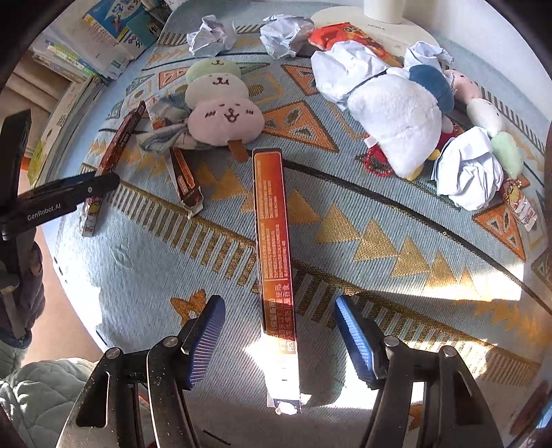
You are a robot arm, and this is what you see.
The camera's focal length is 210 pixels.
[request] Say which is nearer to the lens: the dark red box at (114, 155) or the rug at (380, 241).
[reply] the rug
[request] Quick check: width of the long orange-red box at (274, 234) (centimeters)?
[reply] around 2 cm
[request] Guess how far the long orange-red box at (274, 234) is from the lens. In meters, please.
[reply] around 0.11 m
